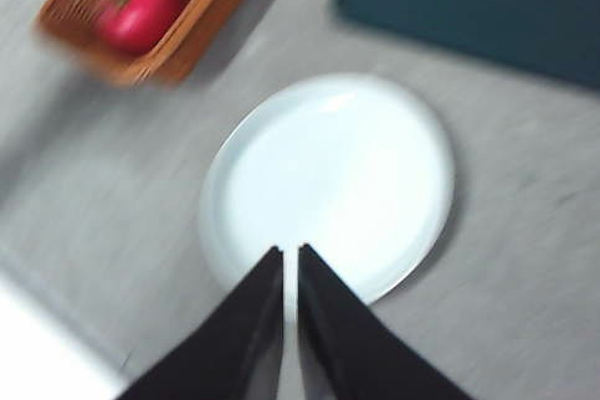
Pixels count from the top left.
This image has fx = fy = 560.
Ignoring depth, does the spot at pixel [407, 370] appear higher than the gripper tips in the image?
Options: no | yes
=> no
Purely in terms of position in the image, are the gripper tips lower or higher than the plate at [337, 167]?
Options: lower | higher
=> lower
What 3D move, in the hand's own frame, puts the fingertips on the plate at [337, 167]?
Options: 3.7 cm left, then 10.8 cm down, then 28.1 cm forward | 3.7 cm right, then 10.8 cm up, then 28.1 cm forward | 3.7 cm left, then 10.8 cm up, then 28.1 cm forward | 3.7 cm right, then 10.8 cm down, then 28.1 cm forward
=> 3.7 cm right, then 10.8 cm down, then 28.1 cm forward
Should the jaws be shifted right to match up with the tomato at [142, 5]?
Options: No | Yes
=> No
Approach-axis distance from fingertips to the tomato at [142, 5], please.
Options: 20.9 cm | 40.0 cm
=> 40.0 cm
